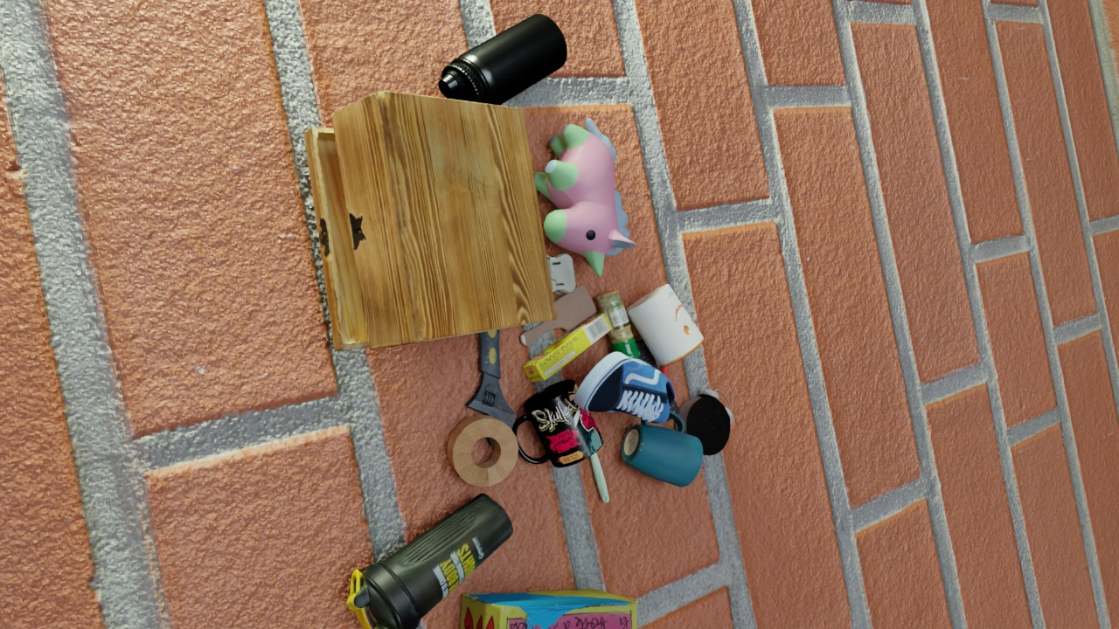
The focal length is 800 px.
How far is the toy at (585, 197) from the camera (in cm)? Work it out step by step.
Edge pixels: (567, 124), (599, 275)
True span across the line of sight ≈ 23.2 cm
Span in the image = √((599 - 567)² + (275 - 124)²) = 154 px
Distance from the camera = focal length · true span / span in the image = 800 · 23.2 / 154 = 120.5 cm
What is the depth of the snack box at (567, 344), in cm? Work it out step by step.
Edge pixels: (527, 377), (608, 320)
True span across the line of sight ≈ 14.7 cm
Span in the image = √((608 - 527)² + (377 - 320)²) = 99 px
Distance from the camera = focal length · true span / span in the image = 800 · 14.7 / 99 = 118.8 cm
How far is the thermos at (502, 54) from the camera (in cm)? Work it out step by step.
Edge pixels: (445, 97), (563, 34)
True span across the line of sight ≈ 19.0 cm
Span in the image = √((563 - 445)² + (97 - 34)²) = 134 px
Distance from the camera = focal length · true span / span in the image = 800 · 19.0 / 134 = 113.4 cm
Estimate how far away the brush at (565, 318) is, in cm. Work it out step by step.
Edge pixels: (521, 342), (591, 297)
True span across the line of sight ≈ 12.5 cm
Span in the image = √((591 - 521)² + (342 - 297)²) = 83 px
Distance from the camera = focal length · true span / span in the image = 800 · 12.5 / 83 = 120.5 cm
